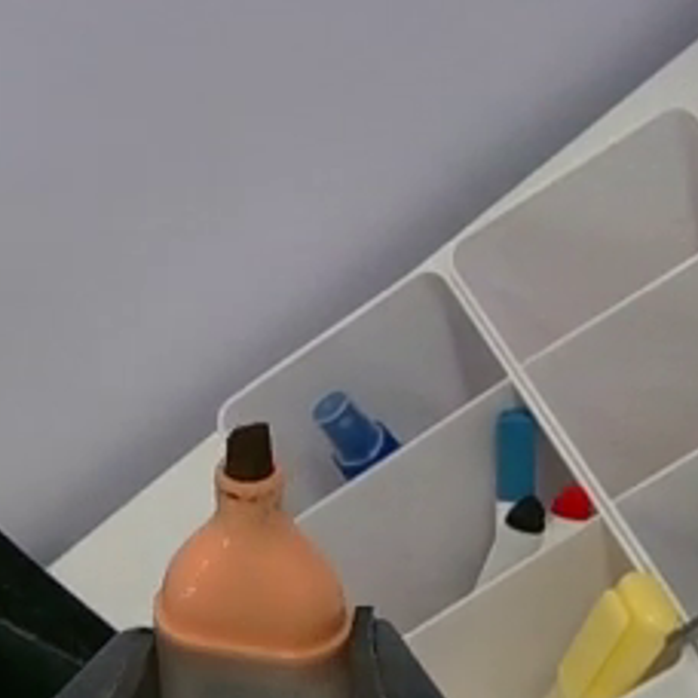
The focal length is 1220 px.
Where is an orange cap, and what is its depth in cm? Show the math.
Position in the image: (249, 586)
Endpoints: (202, 526), (342, 595)
Apparent size = sqrt((342 - 202)**2 + (595 - 526)**2) = 156 px
True size ~ 1.8 cm
Depth = focal length * true size / apparent size = 1220 * 1.8 / 156 = 14.1 cm
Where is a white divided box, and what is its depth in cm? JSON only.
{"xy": [693, 365], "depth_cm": 40.8}
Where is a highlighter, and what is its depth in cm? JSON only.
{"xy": [632, 626], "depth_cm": 34.2}
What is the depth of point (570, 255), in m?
0.421
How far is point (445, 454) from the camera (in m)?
0.402
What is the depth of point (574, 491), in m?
0.378
